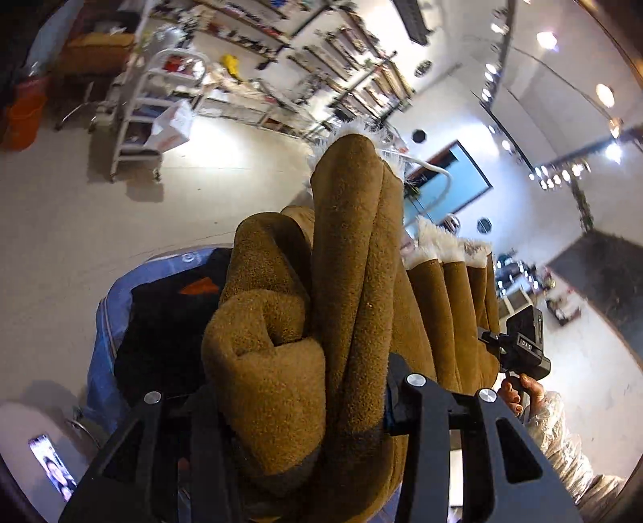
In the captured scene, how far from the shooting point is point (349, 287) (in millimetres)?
83

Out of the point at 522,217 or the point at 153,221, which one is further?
the point at 522,217

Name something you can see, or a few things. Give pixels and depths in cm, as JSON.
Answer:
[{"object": "brown coat", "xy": [354, 281], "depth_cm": 8.3}, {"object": "white trolley", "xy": [143, 101], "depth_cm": 76.7}]

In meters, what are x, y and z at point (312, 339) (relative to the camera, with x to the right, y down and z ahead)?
(-0.003, 0.023, 0.082)

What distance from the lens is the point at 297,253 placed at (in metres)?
0.109

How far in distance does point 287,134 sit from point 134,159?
8.283 feet

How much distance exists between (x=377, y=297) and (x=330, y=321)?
0.018 meters

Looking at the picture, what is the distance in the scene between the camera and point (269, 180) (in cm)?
215.2

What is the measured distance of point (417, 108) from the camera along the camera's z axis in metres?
4.296

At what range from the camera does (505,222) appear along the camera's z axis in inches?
163.83

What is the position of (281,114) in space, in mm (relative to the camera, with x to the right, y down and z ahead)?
(-504, -1976, 2643)

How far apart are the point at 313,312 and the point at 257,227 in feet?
0.154

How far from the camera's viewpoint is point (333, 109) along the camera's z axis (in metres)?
3.392

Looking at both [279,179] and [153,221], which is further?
[279,179]

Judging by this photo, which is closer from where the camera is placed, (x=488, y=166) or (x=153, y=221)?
(x=153, y=221)

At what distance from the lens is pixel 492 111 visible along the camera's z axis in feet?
11.120

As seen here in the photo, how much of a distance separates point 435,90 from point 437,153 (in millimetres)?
1547

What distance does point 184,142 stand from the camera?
3.296ft
